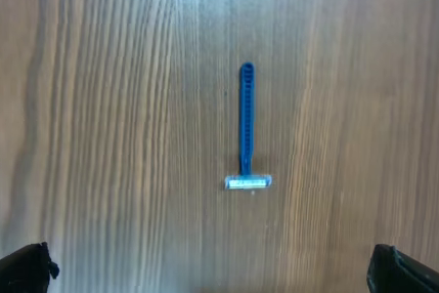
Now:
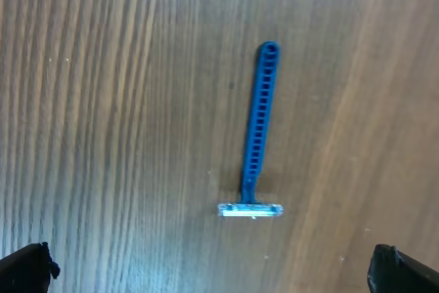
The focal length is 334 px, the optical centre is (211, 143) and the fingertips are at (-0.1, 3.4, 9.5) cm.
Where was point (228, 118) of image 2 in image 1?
[226, 117]
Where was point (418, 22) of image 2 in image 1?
[346, 42]
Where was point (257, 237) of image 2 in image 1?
[258, 207]
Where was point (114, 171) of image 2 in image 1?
[149, 162]
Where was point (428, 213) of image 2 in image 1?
[387, 180]
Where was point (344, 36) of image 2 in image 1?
[297, 56]
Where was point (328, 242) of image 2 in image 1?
[314, 209]
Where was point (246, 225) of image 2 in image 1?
[248, 199]
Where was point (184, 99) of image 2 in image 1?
[194, 107]
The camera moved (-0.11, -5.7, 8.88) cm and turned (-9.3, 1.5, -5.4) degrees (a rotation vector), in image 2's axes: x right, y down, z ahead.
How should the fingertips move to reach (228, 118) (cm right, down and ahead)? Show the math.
Same point in image 1: (226, 117)
Lens distortion: small
With the camera's turn undone = (226, 117) rotated by (9.3, -1.5, 5.4) degrees = (223, 63)
Shift in y = 63 - 118 = -55 px
Pixels from centre = 63 - 143 = -80 px
Depth = (focal length * move down - pixels from centre * move ahead) / shift = (334 * (-5.7) - (-80) * 8.88) / (-55) = (-1903.8 - (-710.4)) / (-55) = -1193.4 / (-55) = 21.7 cm
Right of the camera = (x - centre x) * depth / focal length = (228 - 211) * 21.7 / 334 = 1.1 cm
Down from the camera = (y - centre y) * depth / focal length = (118 - 143) * 21.7 / 334 = -1.6 cm
Offset = (right, down, depth) - fingertips = (1.1, -1.6, 21.7) - (-0.1, 3.4, 9.5) = (1.2, -5.0, 12.2) cm
Is that point where the fingertips would close? no
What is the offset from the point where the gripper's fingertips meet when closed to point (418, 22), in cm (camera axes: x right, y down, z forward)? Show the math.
Same point in image 1: (346, 42)
Lens distortion: small
With the camera's turn undone = (346, 42) rotated by (9.3, -1.5, 5.4) degrees = (356, -5)
Shift in x = 356 - 418 = -62 px
Pixels from centre = 356 - 211 = 145 px
Depth = (focal length * move right - pixels from centre * move ahead) / shift = (334 * (-0.11) - 145 * 8.88) / (-62) = (-36.74 - 1287.6) / (-62) = -1324.34 / (-62) = 21.4 cm
Right of the camera: about 13.4 cm
Down from the camera: about -7.9 cm
Offset = (right, down, depth) - fingertips = (13.4, -7.9, 21.4) - (-0.1, 3.4, 9.5) = (13.5, -11.3, 11.9) cm
Is that point where the fingertips would close? no
